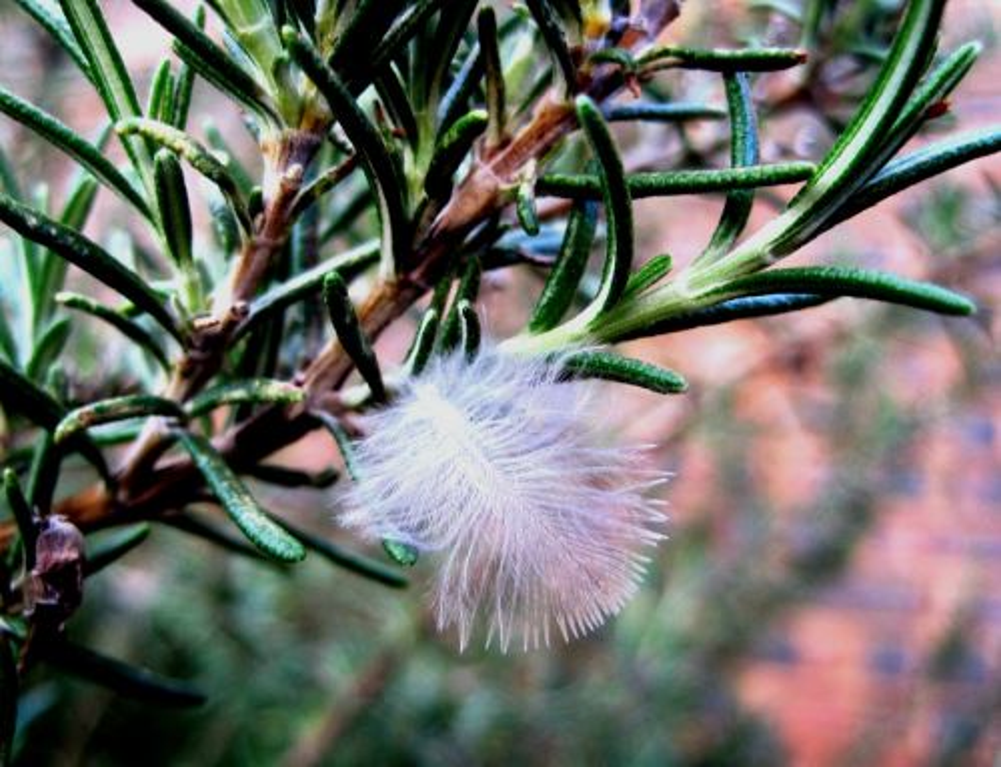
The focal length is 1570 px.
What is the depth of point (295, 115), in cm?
13.0
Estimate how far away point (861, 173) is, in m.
0.123
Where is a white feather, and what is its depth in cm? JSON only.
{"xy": [507, 497], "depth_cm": 13.3}
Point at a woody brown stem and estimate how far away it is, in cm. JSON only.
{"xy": [331, 361], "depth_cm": 14.1}
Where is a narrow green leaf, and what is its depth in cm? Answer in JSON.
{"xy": [677, 181], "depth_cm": 12.6}
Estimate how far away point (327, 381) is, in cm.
14.1
